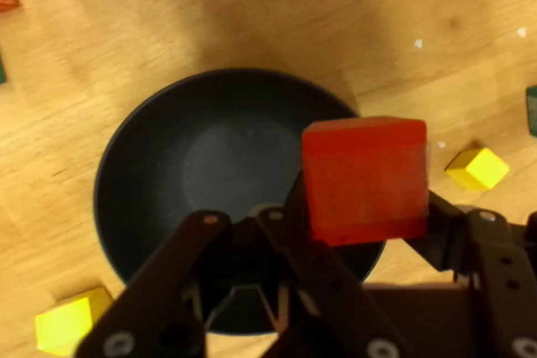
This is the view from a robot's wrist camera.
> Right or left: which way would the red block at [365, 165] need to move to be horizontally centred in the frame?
left
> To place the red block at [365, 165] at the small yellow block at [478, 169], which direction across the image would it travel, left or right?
right
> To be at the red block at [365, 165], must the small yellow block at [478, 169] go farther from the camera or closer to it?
closer
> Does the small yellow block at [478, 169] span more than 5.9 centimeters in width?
no
